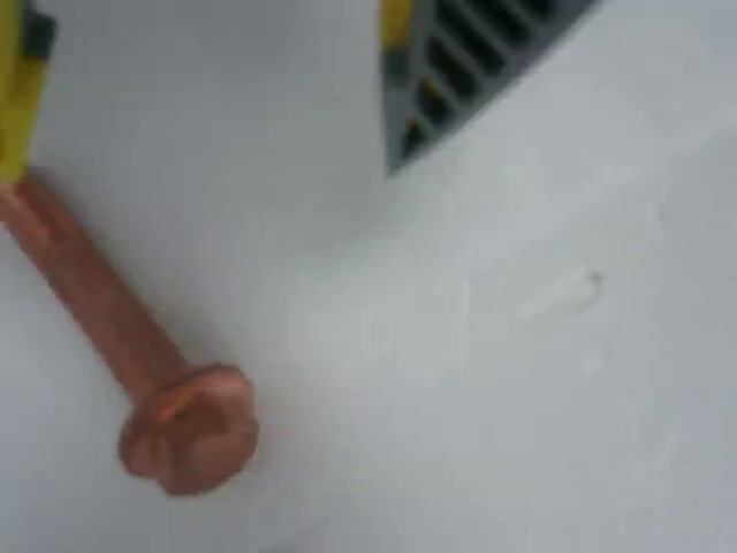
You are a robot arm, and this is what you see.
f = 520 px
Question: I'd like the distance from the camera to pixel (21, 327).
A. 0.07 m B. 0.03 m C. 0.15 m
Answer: C

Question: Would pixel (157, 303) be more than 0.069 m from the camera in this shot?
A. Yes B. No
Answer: A

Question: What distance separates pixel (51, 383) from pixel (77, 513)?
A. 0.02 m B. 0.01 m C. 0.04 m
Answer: C

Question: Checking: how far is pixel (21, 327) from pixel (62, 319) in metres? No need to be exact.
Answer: 0.01 m

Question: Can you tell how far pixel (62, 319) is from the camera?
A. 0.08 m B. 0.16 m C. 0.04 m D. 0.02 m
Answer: B

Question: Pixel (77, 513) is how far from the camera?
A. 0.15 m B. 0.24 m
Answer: A

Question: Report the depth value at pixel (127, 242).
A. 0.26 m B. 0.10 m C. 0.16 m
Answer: C

